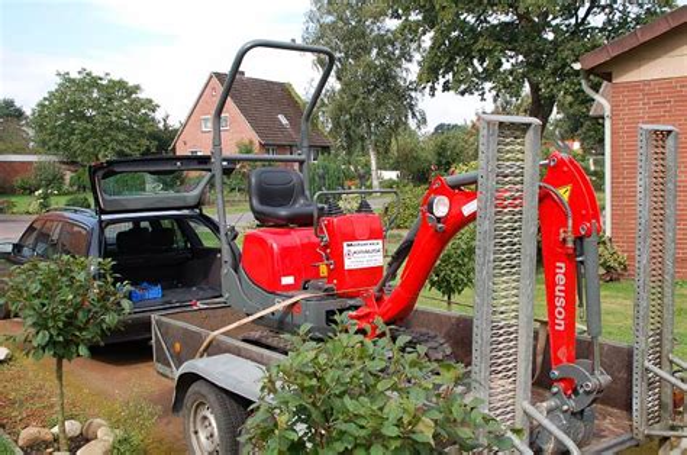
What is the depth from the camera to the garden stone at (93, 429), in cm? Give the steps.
Edge pixels: (101, 419), (84, 437)
True span parallel to the image plane ≈ 18.2 cm
Span in the image = √((101 − 84)² + (437 − 419)²) = 25 px
Focal length ≈ 740 px
Distance from the camera = focal length × true span ÷ span in the image = 740 × 18.2 ÷ 25 = 538.7 cm
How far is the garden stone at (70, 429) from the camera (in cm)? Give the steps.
Edge pixels: (50, 429), (82, 429)
True span parallel to the image plane ≈ 23.0 cm
Span in the image = 82 − 50 = 32 px
Distance from the camera = focal length × true span ÷ span in the image = 740 × 23.0 ÷ 32 = 531.9 cm
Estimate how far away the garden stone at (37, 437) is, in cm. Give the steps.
Edge pixels: (17, 442), (53, 434)
True span parallel to the image plane ≈ 25.6 cm
Span in the image = √((53 − 17)² + (442 − 434)²) = 37 px
Distance from the camera = focal length × true span ÷ span in the image = 740 × 25.6 ÷ 37 = 512.0 cm
